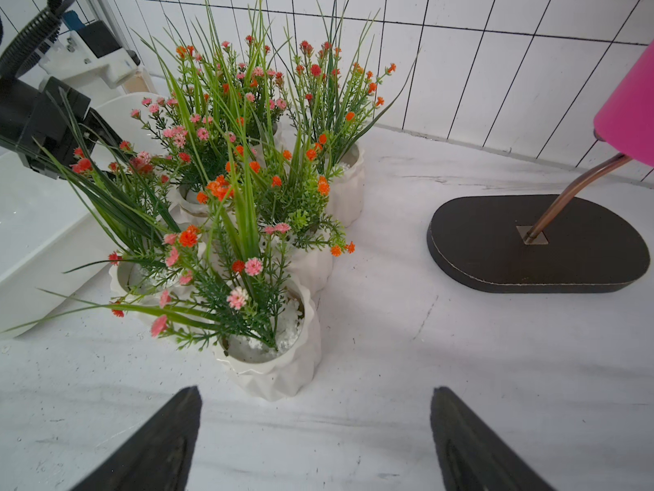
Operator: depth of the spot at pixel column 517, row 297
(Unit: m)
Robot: It's roughly 0.294 metres from the lens.
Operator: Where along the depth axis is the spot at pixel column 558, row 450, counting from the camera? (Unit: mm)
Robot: Somewhere near 220 millimetres.
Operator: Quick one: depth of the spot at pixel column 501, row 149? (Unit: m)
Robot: Depth: 0.455 metres.
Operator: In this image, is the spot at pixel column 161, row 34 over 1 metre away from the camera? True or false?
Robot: False.
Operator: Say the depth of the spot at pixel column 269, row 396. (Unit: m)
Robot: The spot at pixel column 269, row 396 sits about 0.229 metres away.
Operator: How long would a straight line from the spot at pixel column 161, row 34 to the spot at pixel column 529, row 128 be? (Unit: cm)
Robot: Looks like 75.1 centimetres.
